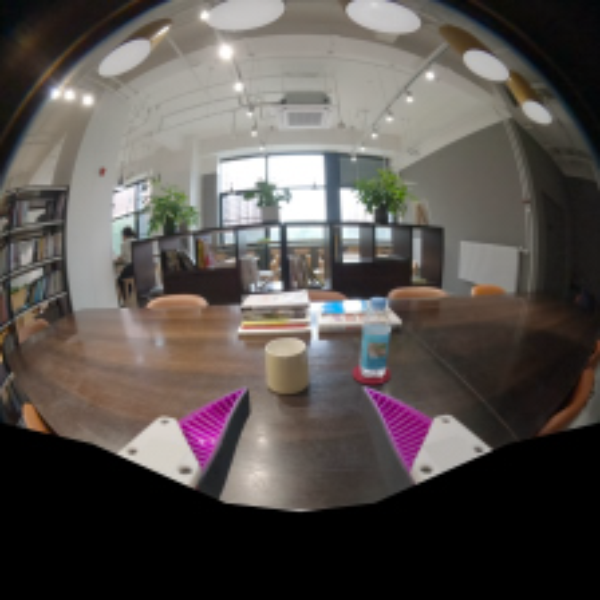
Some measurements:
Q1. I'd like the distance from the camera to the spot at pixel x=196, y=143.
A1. ~16.3 feet

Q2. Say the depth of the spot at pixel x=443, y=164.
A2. ~11.8 feet

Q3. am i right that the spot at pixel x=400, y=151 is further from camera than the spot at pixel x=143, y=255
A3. yes

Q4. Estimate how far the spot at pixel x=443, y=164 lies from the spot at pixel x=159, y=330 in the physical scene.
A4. ~17.8 feet

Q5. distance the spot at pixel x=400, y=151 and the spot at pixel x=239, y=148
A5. ~14.7 feet

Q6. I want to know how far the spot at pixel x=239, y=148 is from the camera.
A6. ~17.3 feet

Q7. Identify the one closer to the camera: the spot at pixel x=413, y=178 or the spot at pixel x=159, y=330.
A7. the spot at pixel x=159, y=330

